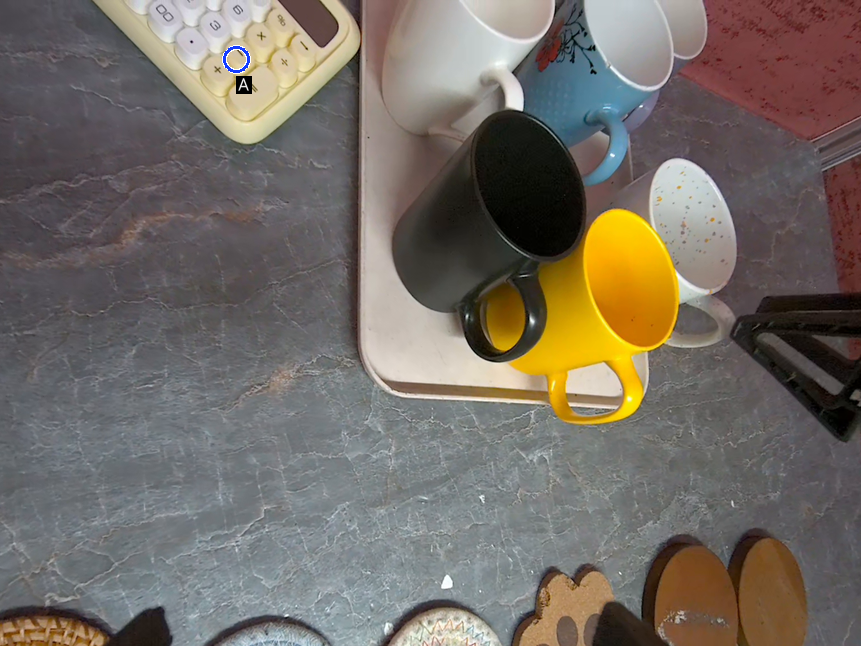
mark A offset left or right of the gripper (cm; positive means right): -8.3
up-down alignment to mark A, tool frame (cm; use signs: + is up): 13.3
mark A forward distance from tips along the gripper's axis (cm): 25.4
